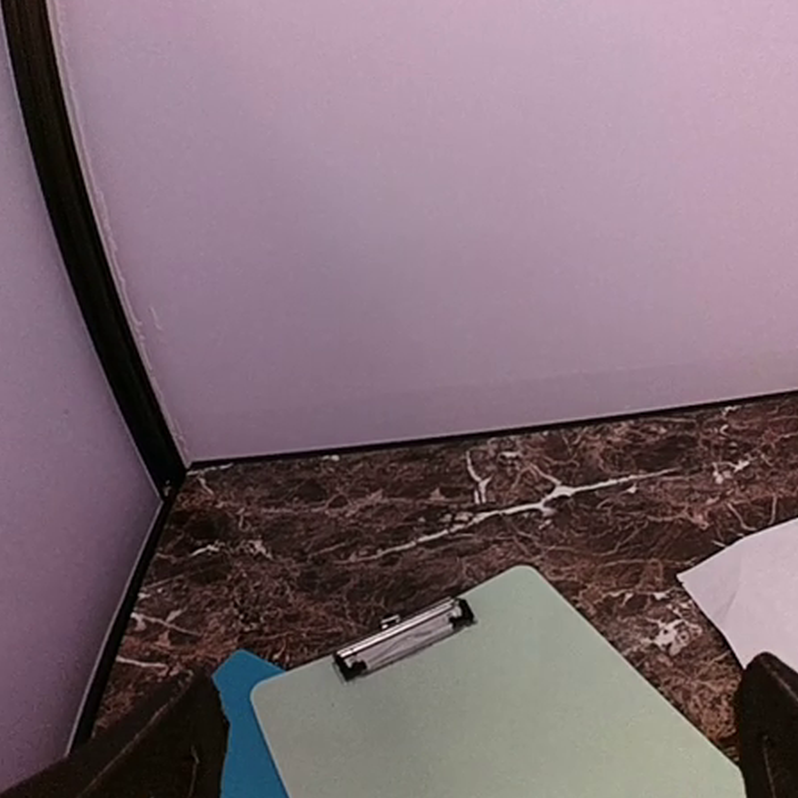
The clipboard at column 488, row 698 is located 28.2 centimetres from the end effector's fingertips.
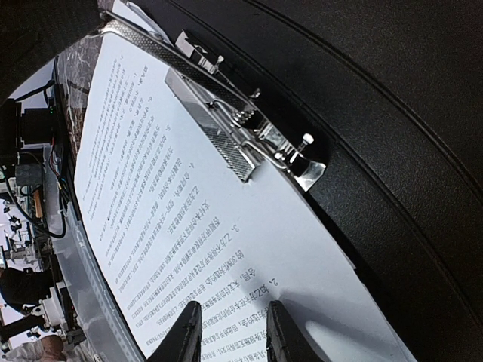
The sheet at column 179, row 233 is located 5.3 centimetres from the end effector's fingertips.
